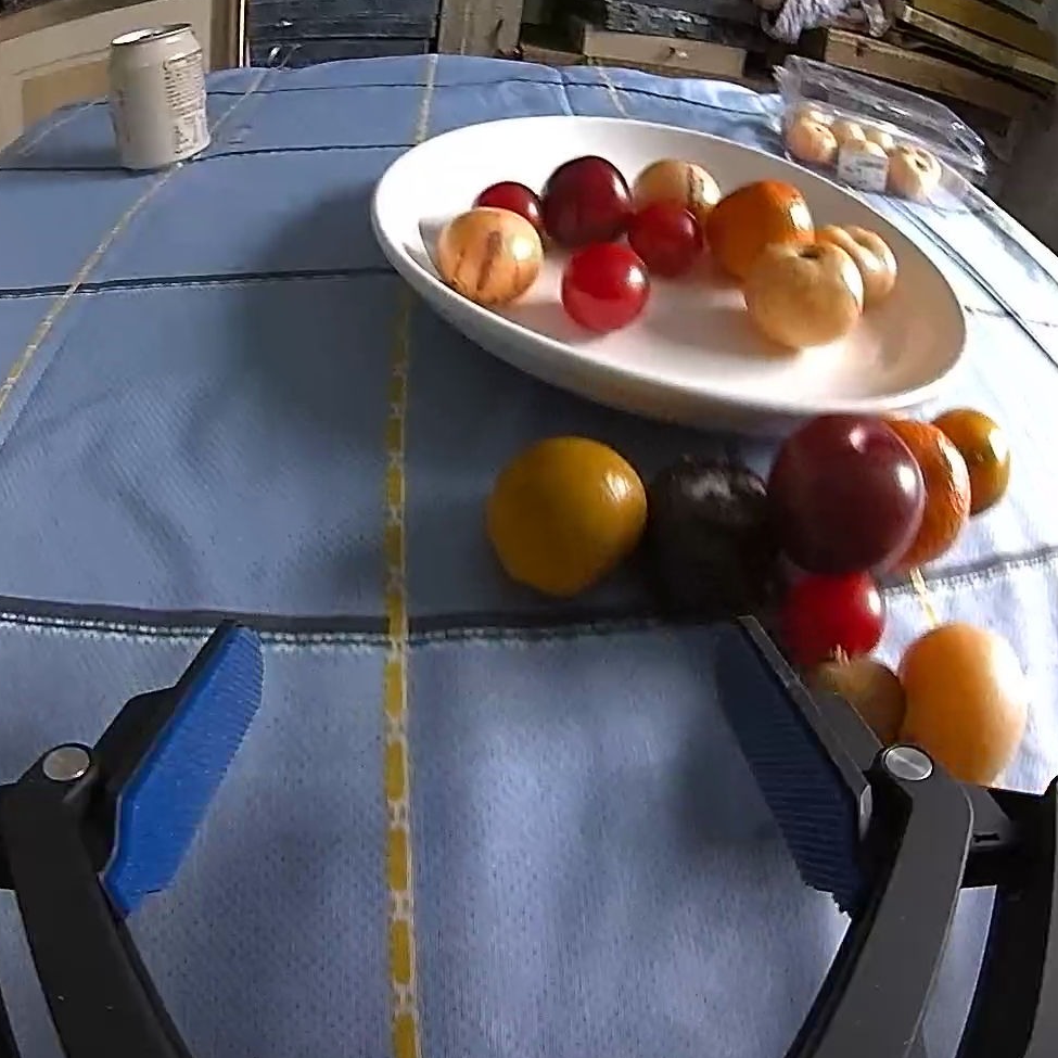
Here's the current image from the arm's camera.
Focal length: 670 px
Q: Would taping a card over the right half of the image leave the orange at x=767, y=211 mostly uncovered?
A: No
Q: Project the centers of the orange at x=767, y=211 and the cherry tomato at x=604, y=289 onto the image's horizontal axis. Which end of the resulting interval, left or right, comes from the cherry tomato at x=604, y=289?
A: Left
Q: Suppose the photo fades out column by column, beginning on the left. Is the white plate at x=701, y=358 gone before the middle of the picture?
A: No
